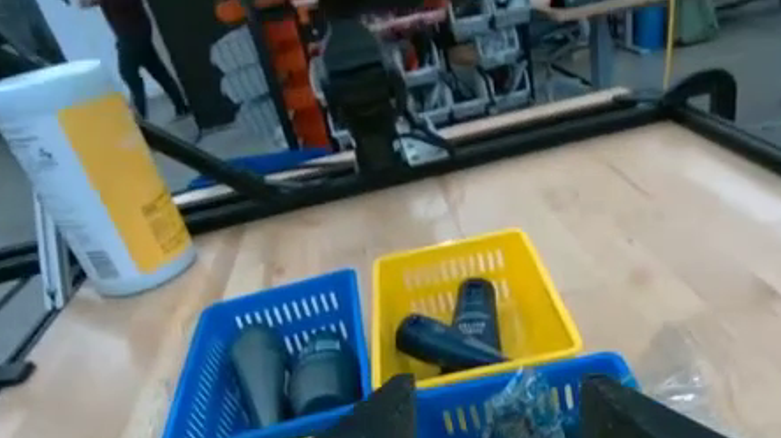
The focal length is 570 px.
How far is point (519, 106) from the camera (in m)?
2.270
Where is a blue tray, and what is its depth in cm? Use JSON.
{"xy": [310, 305], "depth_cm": 41.6}
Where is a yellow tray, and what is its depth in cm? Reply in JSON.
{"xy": [421, 275], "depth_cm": 42.3}
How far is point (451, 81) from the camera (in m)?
2.239
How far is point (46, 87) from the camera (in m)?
0.479
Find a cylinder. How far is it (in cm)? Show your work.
Pixel: (57, 108)
Opposite edges: (41, 203), (145, 144)
Size in the image = sqrt((145 - 41)^2 + (203 - 144)^2) = 120 px
Physical size: about 10.8 cm
Depth = focal length * physical size / size in the image = 570 * 10.8 / 120 = 51.3 cm
